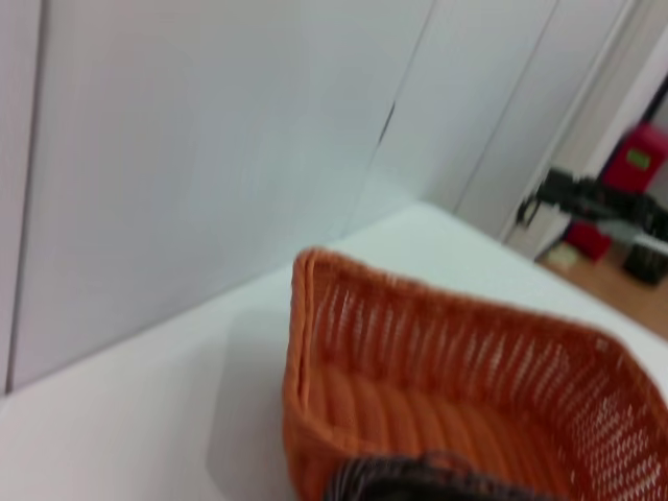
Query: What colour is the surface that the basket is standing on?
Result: White
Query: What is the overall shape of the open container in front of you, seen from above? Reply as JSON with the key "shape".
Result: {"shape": "rounded rectangle"}
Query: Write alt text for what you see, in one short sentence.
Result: A slightly blurry view of an empty orange basket on a white surface beside white panels.
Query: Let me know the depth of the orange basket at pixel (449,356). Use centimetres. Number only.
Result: 55.2
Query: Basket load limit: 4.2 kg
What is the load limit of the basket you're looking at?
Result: 4.2 kg
